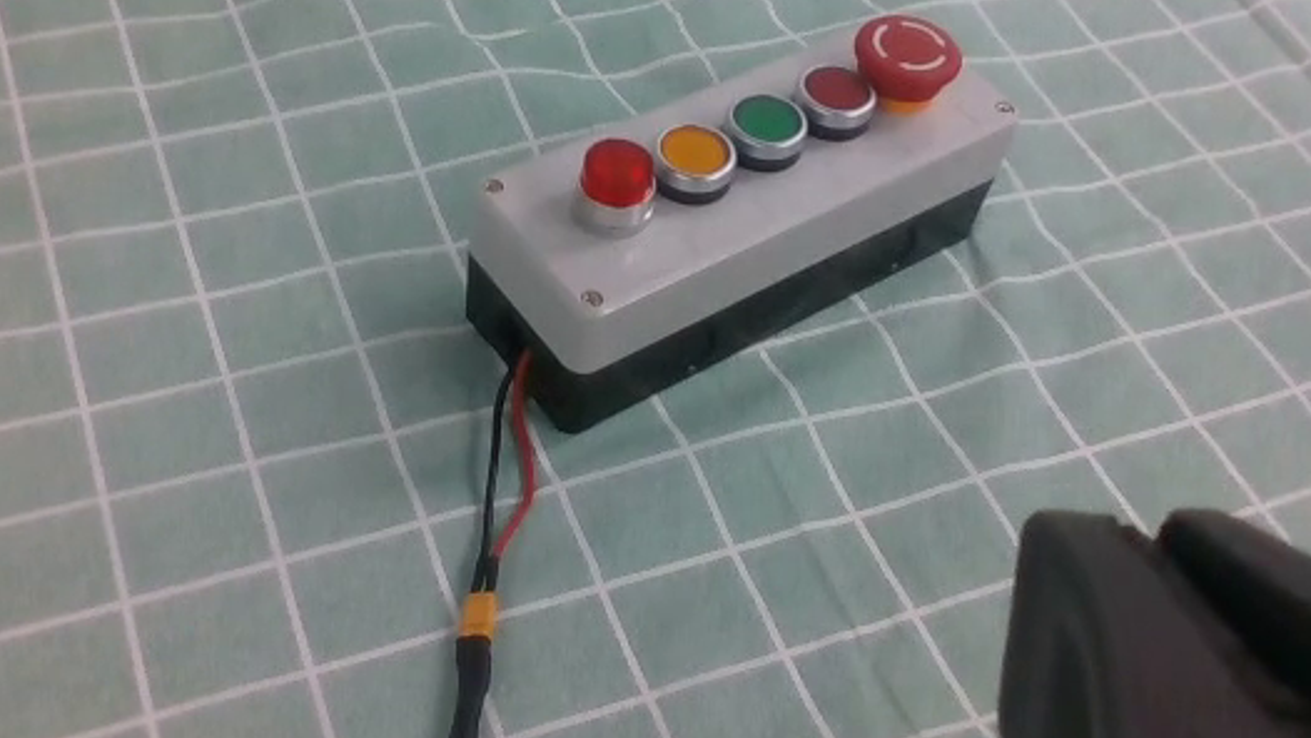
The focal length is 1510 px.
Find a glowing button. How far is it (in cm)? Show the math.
Location: (691, 150)
Opposite edges: (659, 164), (734, 164)
Size in the image = 734 − 659 = 75 px
Actual size ≈ 2.5 cm
Depth = focal length × actual size ÷ size in the image = 1510 × 2.5 ÷ 75 = 50.3 cm
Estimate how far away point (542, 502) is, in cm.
50.6
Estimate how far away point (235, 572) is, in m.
0.480
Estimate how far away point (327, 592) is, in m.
0.478
